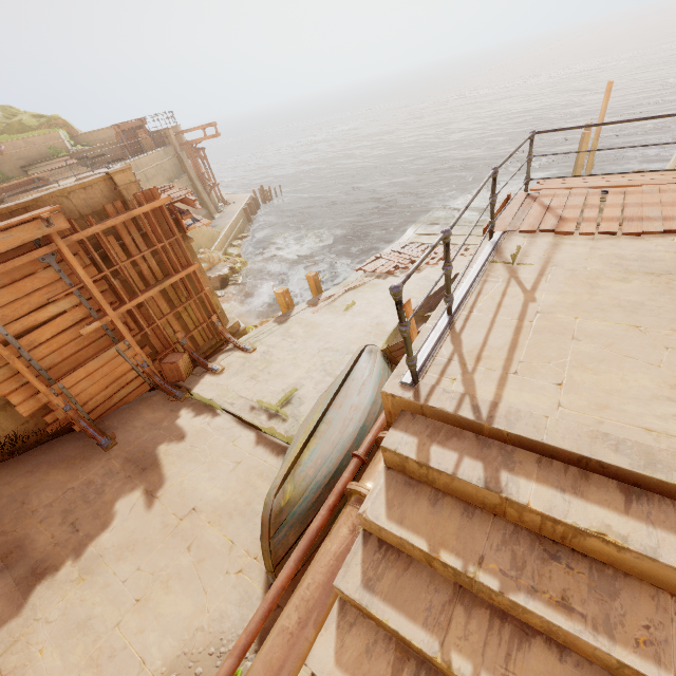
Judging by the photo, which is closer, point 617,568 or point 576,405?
point 617,568

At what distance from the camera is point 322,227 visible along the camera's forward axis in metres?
28.9

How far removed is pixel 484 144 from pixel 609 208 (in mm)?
43680

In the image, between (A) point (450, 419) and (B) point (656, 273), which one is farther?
(B) point (656, 273)

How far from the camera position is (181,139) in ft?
90.5

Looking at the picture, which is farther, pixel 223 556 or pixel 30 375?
pixel 30 375

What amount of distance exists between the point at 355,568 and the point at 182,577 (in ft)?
13.5

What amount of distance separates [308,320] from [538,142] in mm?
38487

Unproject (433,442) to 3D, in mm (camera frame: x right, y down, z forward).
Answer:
(778, 846, 2750)

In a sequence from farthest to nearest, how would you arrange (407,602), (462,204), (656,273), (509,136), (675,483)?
(509,136) → (462,204) → (656,273) → (407,602) → (675,483)

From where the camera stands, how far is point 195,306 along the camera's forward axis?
10.4m

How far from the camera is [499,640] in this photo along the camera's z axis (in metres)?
2.15

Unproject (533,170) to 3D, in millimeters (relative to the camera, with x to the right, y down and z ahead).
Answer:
(16829, -14380, 29031)

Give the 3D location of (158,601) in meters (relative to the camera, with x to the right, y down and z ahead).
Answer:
(-2.65, 3.90, 5.01)

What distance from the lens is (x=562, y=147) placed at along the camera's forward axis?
107ft

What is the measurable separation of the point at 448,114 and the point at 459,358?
7939 centimetres

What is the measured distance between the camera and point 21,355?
7227 millimetres

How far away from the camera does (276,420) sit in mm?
7742

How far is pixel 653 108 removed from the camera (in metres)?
37.0

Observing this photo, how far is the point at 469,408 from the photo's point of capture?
8.98 ft

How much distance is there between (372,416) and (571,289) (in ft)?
12.1

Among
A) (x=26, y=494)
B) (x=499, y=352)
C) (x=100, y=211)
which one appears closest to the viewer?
(x=499, y=352)

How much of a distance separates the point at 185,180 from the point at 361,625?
101 feet
